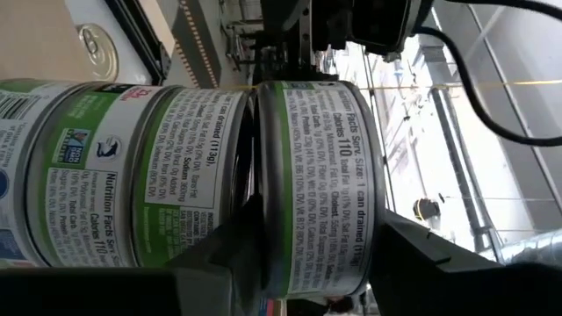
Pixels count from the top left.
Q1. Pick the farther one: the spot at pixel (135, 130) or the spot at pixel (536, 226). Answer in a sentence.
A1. From the camera's viewpoint, the farther of the spot at pixel (135, 130) and the spot at pixel (536, 226) is the spot at pixel (536, 226).

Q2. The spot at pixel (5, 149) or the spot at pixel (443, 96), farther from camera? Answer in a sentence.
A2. Comparing the spot at pixel (5, 149) with the spot at pixel (443, 96), the object at greater depth is the spot at pixel (443, 96).

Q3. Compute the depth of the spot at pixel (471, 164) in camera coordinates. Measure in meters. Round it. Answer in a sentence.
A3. In camera coordinates, the spot at pixel (471, 164) has a depth of 2.92 m.

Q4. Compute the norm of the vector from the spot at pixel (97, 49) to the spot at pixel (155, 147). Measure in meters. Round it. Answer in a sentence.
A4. The real-world distance between the spot at pixel (97, 49) and the spot at pixel (155, 147) is approximately 0.40 m.

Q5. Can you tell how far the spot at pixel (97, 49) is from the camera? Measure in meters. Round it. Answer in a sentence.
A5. The spot at pixel (97, 49) appears at a camera distance of 0.40 m.

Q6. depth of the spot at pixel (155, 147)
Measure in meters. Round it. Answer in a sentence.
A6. The distance between the lens and the spot at pixel (155, 147) is 0.10 m.

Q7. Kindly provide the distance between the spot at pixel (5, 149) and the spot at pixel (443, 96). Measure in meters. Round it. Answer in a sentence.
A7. The real-world distance between the spot at pixel (5, 149) and the spot at pixel (443, 96) is approximately 3.88 m.

